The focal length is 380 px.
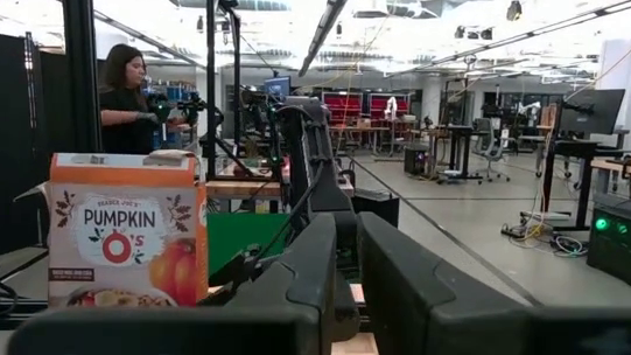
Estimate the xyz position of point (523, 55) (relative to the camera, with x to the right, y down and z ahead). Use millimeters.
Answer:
(2826, -1661, 5164)

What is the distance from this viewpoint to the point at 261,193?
188.4 centimetres

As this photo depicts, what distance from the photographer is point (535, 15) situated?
4917mm

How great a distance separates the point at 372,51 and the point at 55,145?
13.147 feet

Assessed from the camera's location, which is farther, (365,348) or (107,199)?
(365,348)

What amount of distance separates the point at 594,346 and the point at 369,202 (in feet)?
9.173

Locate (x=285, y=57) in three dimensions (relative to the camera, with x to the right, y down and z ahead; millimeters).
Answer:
(-423, -1655, 5199)

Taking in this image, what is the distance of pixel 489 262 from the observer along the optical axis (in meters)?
3.139

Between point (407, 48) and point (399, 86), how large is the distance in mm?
555

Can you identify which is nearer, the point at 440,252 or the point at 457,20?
the point at 440,252

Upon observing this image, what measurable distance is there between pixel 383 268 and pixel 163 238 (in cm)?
47.8

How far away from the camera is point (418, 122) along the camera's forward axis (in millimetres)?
5617

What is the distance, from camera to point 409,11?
5.075 metres

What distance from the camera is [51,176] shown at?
48.2cm

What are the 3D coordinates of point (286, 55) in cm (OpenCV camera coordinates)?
(-40.6, -168.5, 519.1)

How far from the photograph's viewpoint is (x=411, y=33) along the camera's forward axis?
5.206m

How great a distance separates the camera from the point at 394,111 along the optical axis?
5514 millimetres

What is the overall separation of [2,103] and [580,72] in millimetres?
6462

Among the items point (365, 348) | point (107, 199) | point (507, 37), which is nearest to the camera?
point (107, 199)

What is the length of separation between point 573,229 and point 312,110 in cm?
401.2

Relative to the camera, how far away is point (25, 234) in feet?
9.562

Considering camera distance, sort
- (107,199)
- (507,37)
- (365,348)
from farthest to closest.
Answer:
(507,37) → (365,348) → (107,199)

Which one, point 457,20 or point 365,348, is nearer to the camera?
point 365,348
